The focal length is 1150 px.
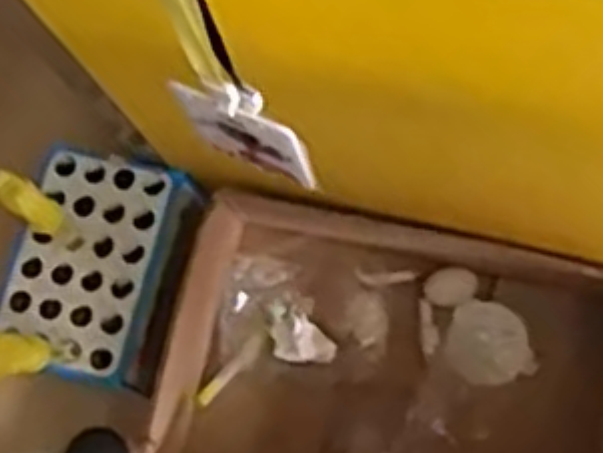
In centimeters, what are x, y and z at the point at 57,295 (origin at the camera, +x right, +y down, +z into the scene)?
(-27.7, 7.8, 136.2)

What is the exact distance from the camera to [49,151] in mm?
1393

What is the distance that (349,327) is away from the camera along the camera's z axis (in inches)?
54.33

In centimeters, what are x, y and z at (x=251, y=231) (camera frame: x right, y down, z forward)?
(-6.1, 0.6, 144.1)

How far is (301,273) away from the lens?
142.2cm

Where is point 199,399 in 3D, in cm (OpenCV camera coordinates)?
(-12.0, 20.7, 141.2)

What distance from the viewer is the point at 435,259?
4.481 feet

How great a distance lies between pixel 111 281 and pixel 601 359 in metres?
0.575

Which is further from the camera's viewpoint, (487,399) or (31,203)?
(487,399)

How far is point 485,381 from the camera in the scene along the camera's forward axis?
1.364 metres

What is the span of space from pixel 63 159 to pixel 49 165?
0.71 inches

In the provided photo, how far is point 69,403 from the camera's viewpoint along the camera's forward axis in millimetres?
1444

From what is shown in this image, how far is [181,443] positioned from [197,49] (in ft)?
2.823

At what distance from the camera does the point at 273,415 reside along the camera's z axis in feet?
4.562

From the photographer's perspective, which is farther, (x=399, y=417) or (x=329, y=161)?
(x=399, y=417)

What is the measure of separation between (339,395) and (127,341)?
0.829ft

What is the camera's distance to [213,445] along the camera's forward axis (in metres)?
1.403

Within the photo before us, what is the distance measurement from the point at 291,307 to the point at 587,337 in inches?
14.04

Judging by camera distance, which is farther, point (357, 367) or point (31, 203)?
point (357, 367)

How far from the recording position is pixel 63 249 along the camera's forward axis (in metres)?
1.367

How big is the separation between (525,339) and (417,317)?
5.28 inches
